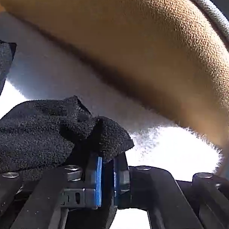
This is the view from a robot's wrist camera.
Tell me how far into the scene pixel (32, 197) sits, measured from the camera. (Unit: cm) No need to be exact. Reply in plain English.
From the viewpoint of this photo, pixel (32, 197) is 8 centimeters away.

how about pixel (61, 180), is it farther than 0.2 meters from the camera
no

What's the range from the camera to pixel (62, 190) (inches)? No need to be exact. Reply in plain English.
From the lens, pixel (62, 190) is about 3 inches away.

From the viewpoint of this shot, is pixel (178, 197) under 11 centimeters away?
yes

